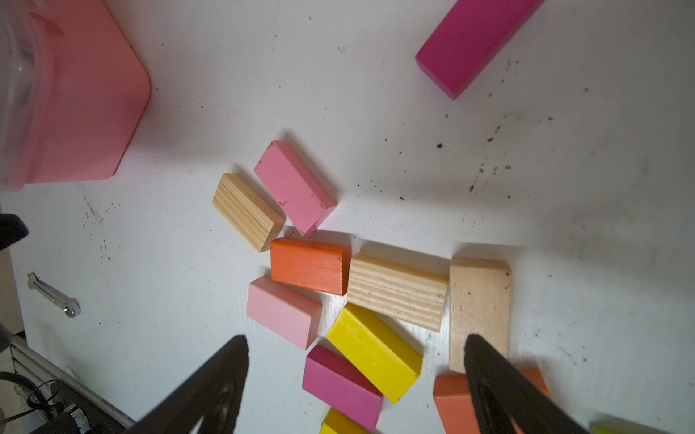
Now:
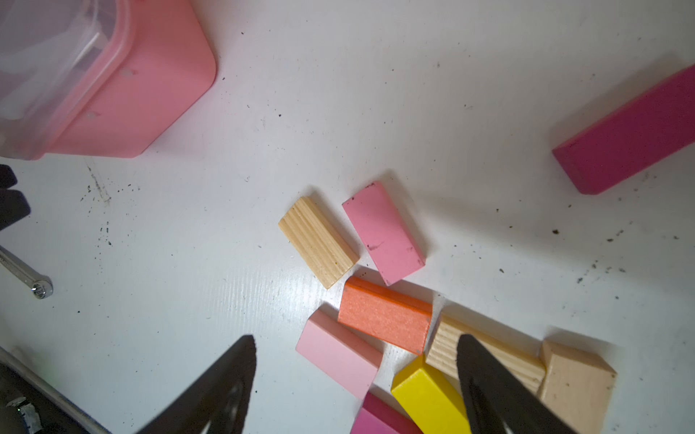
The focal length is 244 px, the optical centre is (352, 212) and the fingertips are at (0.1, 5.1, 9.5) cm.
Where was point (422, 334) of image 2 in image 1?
[340, 275]
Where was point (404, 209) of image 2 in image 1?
[311, 163]
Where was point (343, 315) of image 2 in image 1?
[275, 273]
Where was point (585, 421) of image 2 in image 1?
[494, 327]
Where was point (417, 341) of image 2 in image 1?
[336, 282]
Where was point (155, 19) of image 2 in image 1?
[75, 48]
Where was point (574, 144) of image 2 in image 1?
[422, 49]
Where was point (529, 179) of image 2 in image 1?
[406, 100]
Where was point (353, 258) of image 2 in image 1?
[276, 219]
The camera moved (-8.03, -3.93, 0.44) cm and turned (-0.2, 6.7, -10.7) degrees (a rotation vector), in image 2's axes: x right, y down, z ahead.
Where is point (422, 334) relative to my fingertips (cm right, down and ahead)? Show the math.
In image 1: (340, 275)
Lens distortion: small
Corrected for the turn = (340, 275) rotated by (0.2, -6.7, 10.7) degrees = (300, 269)
Parallax in x = 300 - 422 = -122 px
Pixels from centre = 300 - 352 = -52 px
Depth = (focal length × move right - pixels from centre × move ahead) / parallax = (244 × (-8.03) - (-52) × 0.44) / (-122) = (-1959.32 - (-22.88)) / (-122) = -1936.44 / (-122) = 15.9 cm
Right of the camera ≈ 4.6 cm
Down from the camera ≈ 7.4 cm
Offset = (right, down, depth) - fingertips = (4.6, 7.4, 15.9) - (0.1, 5.1, 9.5) = (4.5, 2.3, 6.4) cm
Would closing now pinch that exact spot? no
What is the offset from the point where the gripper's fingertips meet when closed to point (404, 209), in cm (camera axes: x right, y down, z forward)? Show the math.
In image 1: (311, 163)
Lens distortion: small
Corrected for the turn = (311, 163) rotated by (0.2, -6.7, 10.7) degrees = (291, 151)
Parallax in x = 291 - 404 = -113 px
Pixels from centre = 291 - 352 = -61 px
Depth = (focal length × move right - pixels from centre × move ahead) / parallax = (244 × (-8.03) - (-61) × 0.44) / (-113) = (-1959.32 - (-26.84)) / (-113) = -1932.48 / (-113) = 17.1 cm
Right of the camera = (x - centre x) × depth / focal length = (404 - 352) × 17.1 / 244 = 3.6 cm
Down from the camera = (y - centre y) × depth / focal length = (209 - 212) × 17.1 / 244 = -0.2 cm
Offset = (right, down, depth) - fingertips = (3.6, -0.2, 17.1) - (0.1, 5.1, 9.5) = (3.5, -5.3, 7.6) cm
Would closing now pinch that exact spot? no
